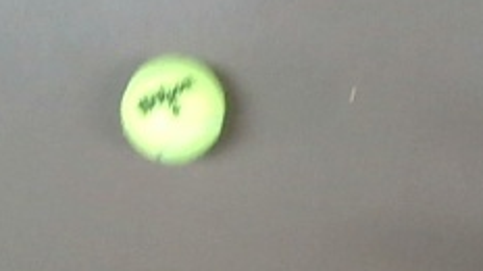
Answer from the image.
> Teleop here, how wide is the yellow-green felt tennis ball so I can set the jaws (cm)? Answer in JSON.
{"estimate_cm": 6.8}
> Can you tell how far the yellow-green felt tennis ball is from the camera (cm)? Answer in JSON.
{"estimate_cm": 51.8}
